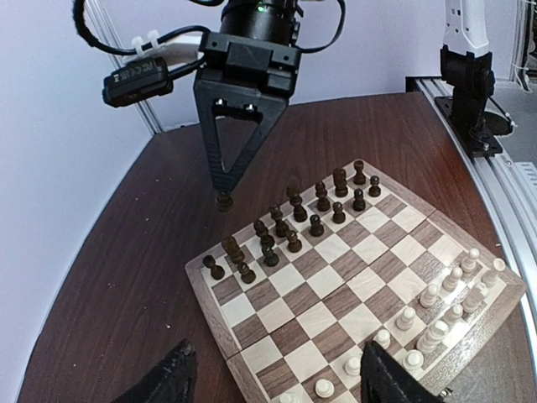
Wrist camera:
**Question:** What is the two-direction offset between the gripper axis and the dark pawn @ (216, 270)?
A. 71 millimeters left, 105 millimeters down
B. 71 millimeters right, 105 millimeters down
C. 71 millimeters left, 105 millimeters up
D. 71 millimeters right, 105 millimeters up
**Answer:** A

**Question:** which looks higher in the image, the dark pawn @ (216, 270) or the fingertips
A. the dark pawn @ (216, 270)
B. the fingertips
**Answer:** A

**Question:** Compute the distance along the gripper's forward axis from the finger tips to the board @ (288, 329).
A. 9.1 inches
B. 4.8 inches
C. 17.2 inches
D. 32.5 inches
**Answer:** B

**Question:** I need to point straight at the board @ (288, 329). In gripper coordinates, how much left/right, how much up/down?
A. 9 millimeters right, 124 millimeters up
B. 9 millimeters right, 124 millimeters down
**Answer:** B

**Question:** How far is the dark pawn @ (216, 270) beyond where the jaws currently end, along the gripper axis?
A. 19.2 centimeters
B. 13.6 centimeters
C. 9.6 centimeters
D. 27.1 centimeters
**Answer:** A

